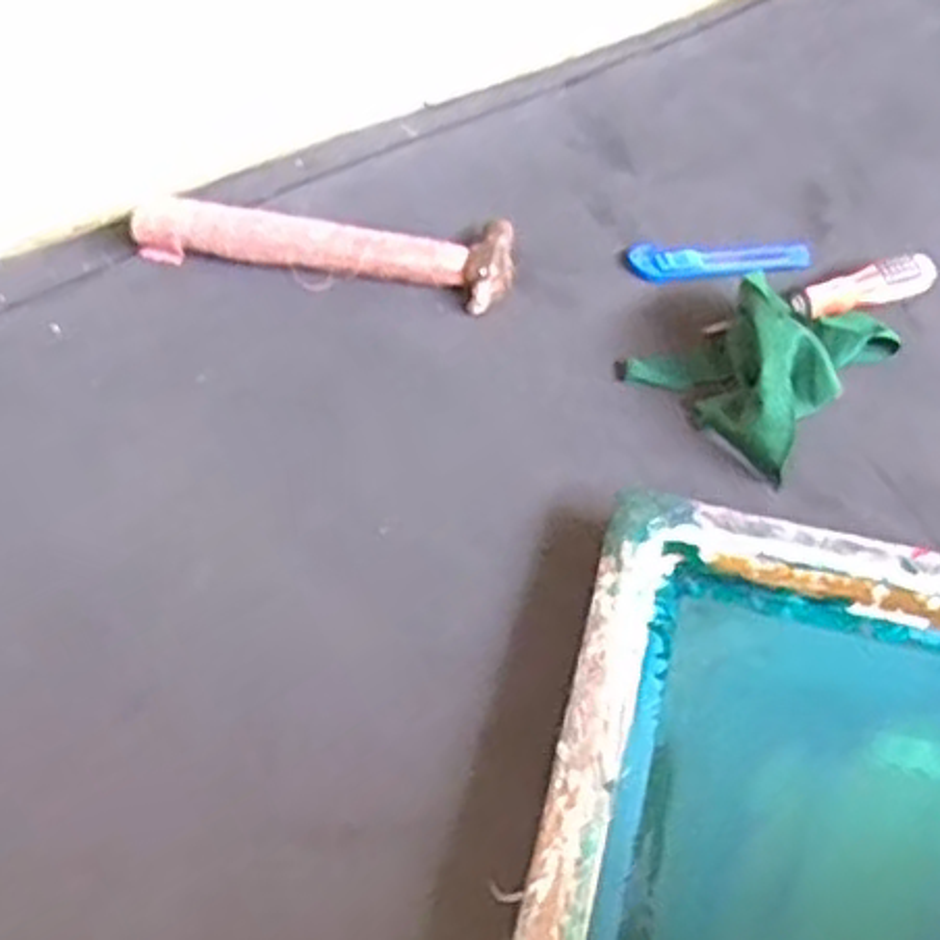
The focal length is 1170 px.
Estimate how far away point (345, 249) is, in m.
0.81
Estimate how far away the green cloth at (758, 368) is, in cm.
79.0
